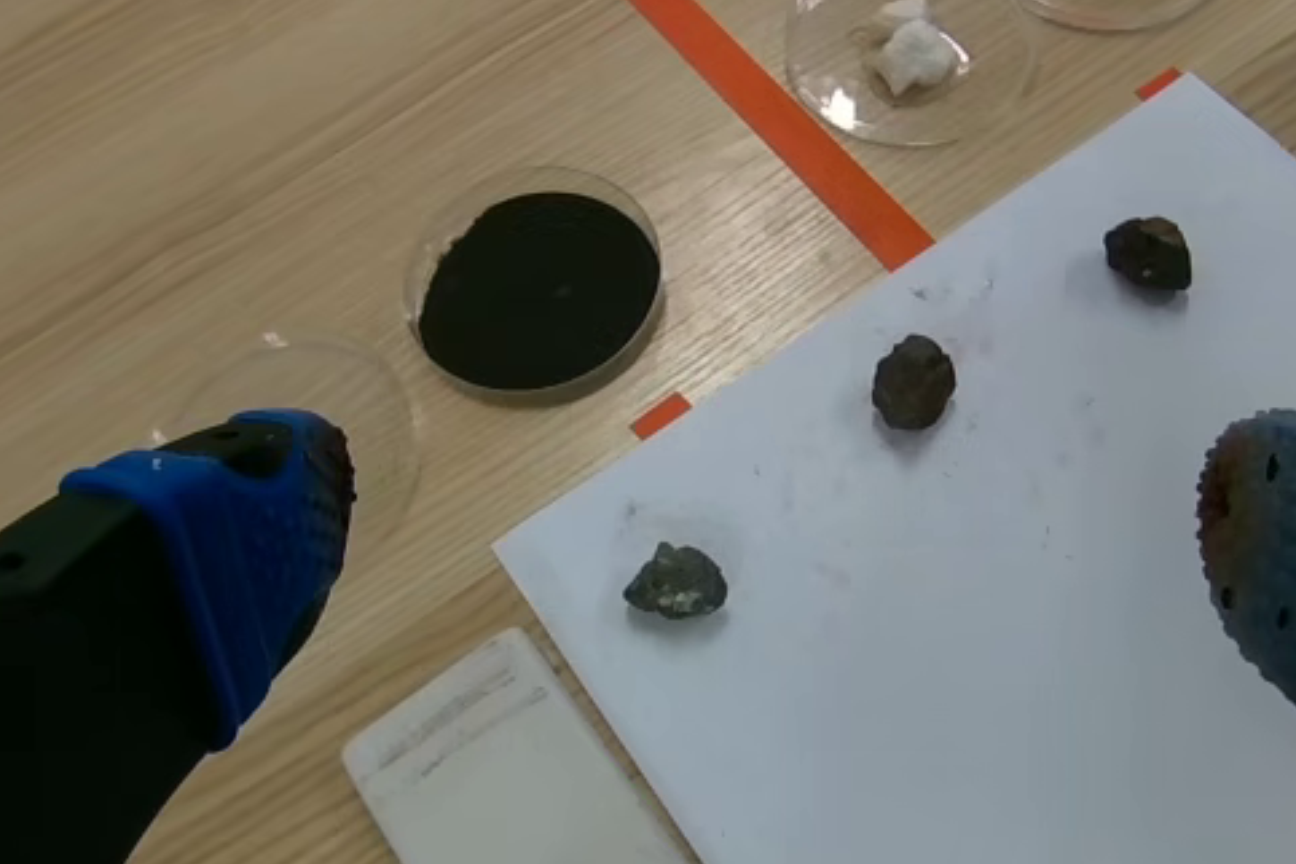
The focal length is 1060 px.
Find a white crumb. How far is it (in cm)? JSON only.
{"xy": [913, 60], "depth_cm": 37.4}
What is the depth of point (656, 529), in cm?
32.6
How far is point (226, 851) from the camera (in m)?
0.30
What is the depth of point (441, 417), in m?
0.35
